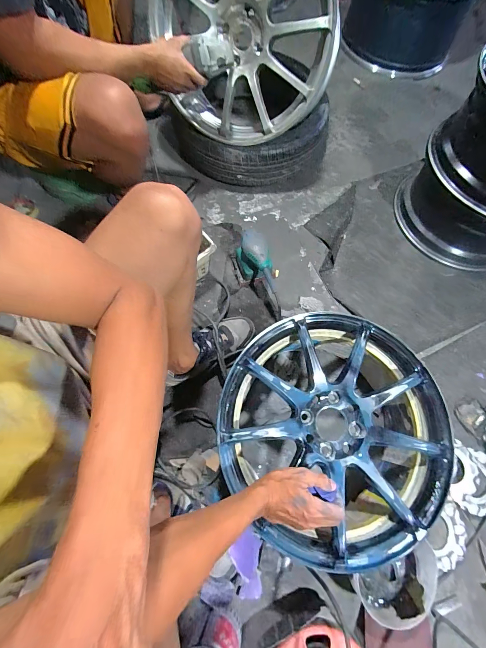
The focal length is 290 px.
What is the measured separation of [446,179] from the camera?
2.545 feet

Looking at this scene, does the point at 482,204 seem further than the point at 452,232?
No

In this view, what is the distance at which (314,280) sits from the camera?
863mm

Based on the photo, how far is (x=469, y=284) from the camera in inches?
32.84

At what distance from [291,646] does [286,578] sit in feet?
0.330

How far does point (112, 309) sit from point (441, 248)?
0.976 m

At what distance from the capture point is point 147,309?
12.11 inches

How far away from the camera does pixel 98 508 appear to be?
209 millimetres

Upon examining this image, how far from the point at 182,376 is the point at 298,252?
0.506 meters

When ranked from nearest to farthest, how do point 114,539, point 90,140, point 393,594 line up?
point 114,539 → point 90,140 → point 393,594

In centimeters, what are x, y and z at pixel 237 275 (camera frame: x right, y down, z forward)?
(-0.9, -14.8, 85.8)

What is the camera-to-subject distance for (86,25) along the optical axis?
0.625 meters

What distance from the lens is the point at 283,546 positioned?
0.494 metres

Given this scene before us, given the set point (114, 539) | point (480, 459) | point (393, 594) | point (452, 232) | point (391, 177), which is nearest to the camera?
point (114, 539)

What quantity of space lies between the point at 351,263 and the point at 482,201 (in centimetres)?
36.7

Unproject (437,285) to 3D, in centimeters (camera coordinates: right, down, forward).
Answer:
(58.7, -11.8, 83.6)

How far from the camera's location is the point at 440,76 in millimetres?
1224

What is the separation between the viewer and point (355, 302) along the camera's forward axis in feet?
2.746

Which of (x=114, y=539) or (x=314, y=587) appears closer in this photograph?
(x=114, y=539)

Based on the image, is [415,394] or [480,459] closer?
[415,394]

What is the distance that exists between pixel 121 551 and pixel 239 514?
23.5cm

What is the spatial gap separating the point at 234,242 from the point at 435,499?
775mm

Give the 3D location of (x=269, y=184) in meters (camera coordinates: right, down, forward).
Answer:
(0.097, -0.483, 0.972)
